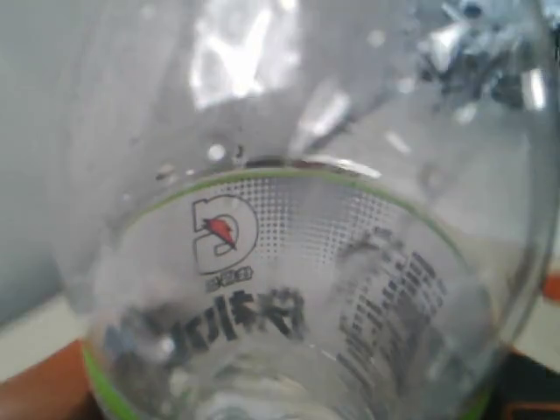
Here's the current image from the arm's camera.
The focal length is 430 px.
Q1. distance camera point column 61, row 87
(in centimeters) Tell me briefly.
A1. The range from the camera to point column 61, row 87 is 58.0 centimeters.

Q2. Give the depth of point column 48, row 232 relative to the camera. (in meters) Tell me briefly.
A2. Looking through the camera, point column 48, row 232 is about 0.627 meters away.

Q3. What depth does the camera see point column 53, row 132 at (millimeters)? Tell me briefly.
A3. Measured from the camera, point column 53, row 132 is 588 millimeters away.

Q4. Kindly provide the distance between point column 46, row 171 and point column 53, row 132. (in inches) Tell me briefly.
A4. The straight-line distance between point column 46, row 171 and point column 53, row 132 is 2.1 inches.

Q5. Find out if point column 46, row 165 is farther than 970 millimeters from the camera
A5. no

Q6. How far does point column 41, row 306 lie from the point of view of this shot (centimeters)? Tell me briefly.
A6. From the viewpoint of this photo, point column 41, row 306 is 60.1 centimeters away.

